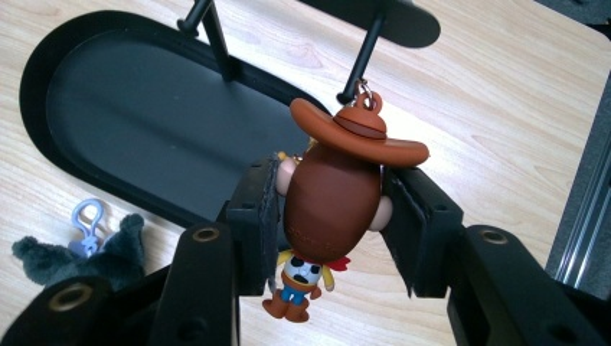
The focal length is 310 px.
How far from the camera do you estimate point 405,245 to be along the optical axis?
0.09 meters

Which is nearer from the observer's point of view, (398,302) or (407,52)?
(398,302)

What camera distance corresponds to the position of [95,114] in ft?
0.96

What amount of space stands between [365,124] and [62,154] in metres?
0.31

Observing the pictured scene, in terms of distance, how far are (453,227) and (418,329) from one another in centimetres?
28.0

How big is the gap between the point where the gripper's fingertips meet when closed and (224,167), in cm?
20.6

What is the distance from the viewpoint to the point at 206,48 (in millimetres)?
298

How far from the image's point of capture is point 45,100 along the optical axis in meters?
0.29

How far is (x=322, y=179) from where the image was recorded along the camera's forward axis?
0.288 feet

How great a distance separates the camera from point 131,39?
0.990ft

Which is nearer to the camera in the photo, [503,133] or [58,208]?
[58,208]

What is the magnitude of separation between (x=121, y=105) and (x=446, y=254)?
0.31m

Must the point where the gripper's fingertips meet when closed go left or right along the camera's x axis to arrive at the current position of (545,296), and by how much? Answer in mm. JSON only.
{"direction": "right", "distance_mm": 32}

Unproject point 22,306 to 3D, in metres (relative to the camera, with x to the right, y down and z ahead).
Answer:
(-0.251, 0.118, 0.277)

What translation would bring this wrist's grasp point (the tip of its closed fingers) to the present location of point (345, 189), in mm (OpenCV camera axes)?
(2, -2, -25)

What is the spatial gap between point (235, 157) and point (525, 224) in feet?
1.00

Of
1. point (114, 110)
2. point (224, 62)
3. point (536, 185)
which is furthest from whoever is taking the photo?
point (536, 185)

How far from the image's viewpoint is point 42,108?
287 mm

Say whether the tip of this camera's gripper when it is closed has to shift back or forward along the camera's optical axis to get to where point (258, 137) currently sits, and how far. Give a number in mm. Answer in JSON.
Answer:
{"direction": "forward", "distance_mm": 192}

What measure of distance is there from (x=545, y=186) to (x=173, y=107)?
0.39 meters

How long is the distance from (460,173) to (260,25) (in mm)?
255

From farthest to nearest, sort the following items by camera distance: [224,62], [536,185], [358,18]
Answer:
[536,185]
[224,62]
[358,18]

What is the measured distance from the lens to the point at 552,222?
0.33 metres

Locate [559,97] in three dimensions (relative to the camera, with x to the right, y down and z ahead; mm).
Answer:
(279, -82, 340)

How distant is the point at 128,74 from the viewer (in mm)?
299

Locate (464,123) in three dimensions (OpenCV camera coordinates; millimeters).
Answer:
(168, -52, 327)
